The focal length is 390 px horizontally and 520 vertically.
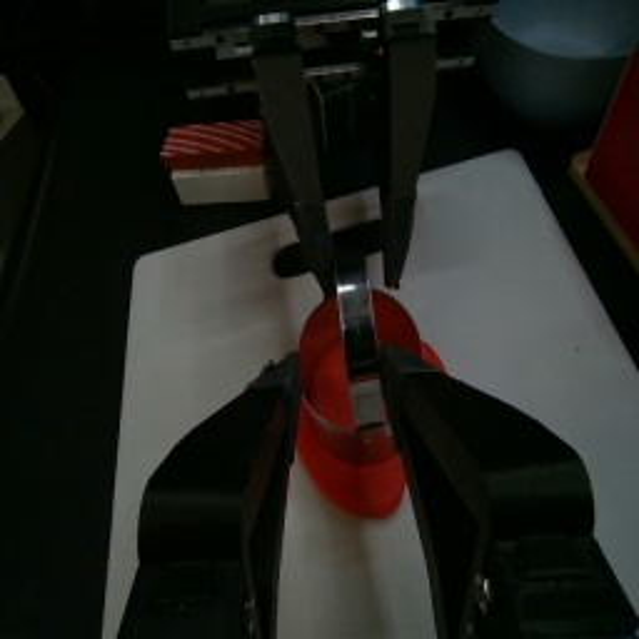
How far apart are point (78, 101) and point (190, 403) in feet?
1.032

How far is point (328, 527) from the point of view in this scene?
196 mm

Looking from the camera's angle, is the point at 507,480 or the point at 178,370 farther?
the point at 178,370

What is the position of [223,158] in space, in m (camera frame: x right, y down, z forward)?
(-0.071, -0.090, 0.289)

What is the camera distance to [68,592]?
20.3 cm

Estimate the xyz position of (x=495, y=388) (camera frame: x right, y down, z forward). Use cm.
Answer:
(10.0, 2.9, 22.2)

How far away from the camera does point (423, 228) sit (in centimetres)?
27.6

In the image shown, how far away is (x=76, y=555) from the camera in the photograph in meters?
0.212

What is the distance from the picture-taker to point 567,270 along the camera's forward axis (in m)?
0.250

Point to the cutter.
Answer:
(360, 333)

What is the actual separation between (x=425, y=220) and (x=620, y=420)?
145mm

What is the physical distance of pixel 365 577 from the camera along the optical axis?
0.608 ft

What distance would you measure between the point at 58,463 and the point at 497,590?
25.7cm

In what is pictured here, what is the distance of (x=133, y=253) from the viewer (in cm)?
30.4

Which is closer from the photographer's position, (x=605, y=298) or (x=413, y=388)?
(x=413, y=388)

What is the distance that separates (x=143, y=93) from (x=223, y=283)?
0.221m

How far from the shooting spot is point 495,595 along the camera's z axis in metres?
0.070

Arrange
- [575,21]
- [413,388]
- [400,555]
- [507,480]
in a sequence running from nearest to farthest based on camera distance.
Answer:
1. [507,480]
2. [413,388]
3. [400,555]
4. [575,21]
